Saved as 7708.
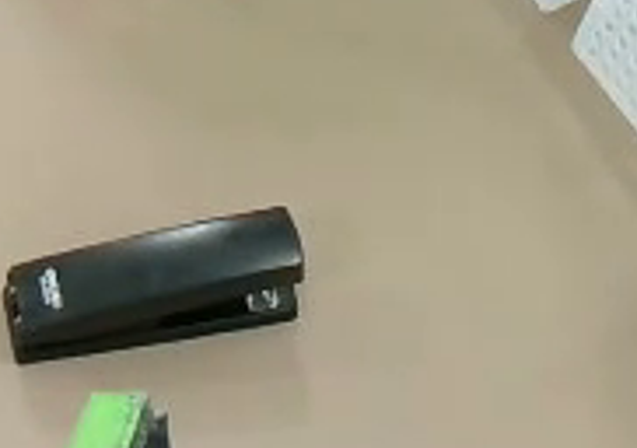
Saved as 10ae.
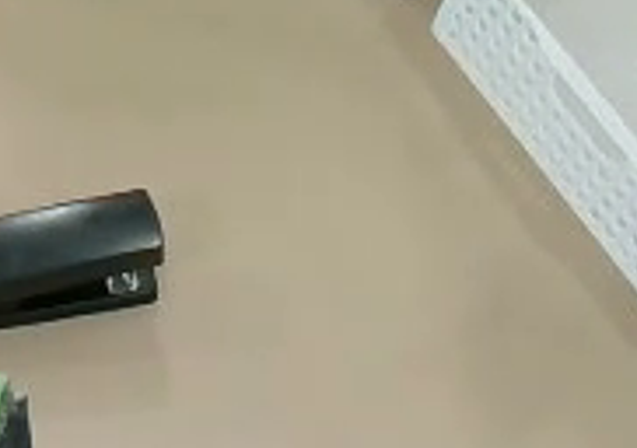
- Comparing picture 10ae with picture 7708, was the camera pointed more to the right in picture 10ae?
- yes
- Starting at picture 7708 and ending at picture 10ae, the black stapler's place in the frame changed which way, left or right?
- left
